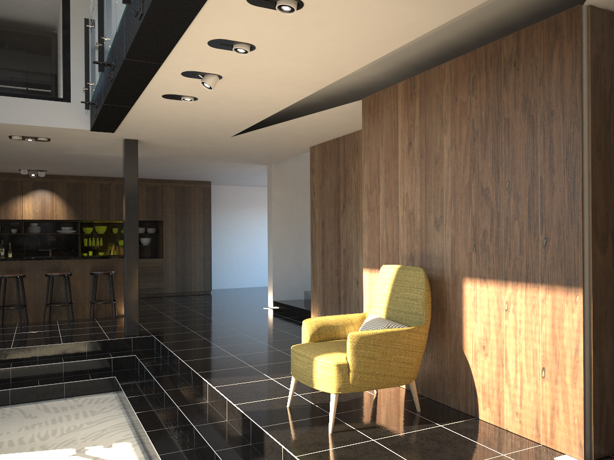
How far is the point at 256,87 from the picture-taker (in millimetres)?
4803

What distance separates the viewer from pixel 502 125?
365cm

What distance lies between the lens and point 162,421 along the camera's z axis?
4909 millimetres

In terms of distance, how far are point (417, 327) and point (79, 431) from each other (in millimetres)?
3509

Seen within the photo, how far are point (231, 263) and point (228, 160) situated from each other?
5018mm

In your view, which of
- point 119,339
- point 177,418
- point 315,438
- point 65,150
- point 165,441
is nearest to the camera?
point 315,438

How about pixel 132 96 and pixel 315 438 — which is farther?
pixel 132 96

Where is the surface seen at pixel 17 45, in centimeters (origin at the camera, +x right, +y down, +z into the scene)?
(-1446, -959, 2652)

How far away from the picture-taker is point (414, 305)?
4.06 metres

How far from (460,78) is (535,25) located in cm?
70

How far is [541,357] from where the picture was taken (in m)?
3.38

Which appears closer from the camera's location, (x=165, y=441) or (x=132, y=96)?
(x=165, y=441)

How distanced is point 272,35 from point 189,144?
443 cm

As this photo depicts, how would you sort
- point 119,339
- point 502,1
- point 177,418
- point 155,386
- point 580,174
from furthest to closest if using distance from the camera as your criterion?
point 119,339 > point 155,386 > point 177,418 > point 502,1 > point 580,174

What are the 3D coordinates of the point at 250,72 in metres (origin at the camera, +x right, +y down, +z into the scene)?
(-0.46, -1.36, 4.37)

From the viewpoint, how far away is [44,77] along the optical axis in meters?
26.6

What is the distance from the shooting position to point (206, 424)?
4297 mm

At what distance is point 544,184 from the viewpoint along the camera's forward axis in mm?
3351

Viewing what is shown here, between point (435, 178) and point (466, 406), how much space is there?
1.77 metres

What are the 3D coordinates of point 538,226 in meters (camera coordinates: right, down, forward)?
(1.48, -0.07, 3.39)

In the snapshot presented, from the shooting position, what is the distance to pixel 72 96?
656cm

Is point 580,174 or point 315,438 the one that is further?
point 315,438

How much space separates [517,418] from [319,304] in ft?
14.5
